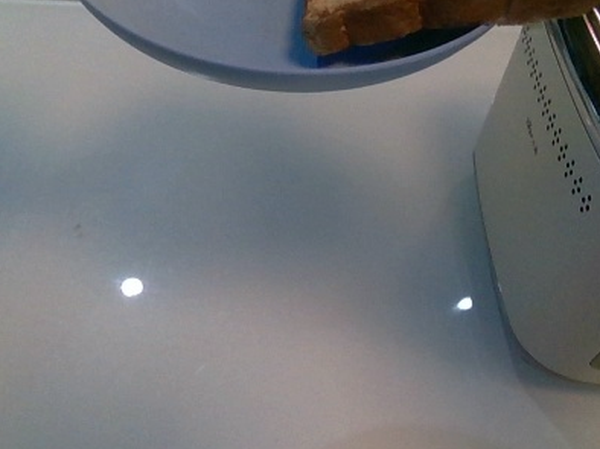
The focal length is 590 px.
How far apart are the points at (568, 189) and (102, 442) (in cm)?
35.2
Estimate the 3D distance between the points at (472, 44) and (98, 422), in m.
0.38
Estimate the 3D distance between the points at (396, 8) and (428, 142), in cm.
41.7
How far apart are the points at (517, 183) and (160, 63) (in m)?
0.39
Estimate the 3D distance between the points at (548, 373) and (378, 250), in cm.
18.4
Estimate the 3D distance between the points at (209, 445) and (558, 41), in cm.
35.1
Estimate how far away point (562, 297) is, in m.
0.43
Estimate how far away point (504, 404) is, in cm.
43.6
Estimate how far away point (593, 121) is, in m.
0.33
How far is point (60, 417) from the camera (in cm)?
45.7
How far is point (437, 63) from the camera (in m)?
0.20
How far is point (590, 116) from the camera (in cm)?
33.4
